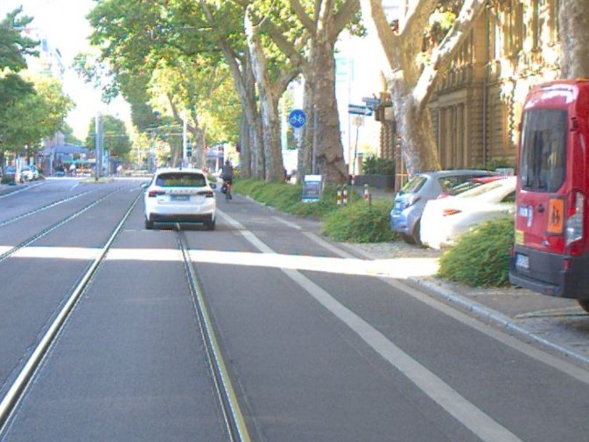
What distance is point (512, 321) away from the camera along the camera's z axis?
15969 mm

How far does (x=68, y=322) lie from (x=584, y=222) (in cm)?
518

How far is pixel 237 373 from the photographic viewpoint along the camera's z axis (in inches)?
422

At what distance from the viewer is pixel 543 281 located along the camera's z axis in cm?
1498

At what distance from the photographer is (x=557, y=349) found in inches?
543

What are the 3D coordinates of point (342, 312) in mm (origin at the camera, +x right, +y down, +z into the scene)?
(522, 955, 15773)

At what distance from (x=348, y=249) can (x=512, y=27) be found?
1518 inches

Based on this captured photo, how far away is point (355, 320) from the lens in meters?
14.8

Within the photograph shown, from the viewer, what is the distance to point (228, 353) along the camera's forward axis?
1167 centimetres

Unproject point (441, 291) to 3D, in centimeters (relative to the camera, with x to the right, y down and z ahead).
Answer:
(203, 92, 1988)

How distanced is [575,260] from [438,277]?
24.1 ft

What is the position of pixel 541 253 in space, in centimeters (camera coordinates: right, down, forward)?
(254, 32, 1493)

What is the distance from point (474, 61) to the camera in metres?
69.7

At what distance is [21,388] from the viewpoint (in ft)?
31.7

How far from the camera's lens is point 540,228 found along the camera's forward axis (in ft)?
49.4
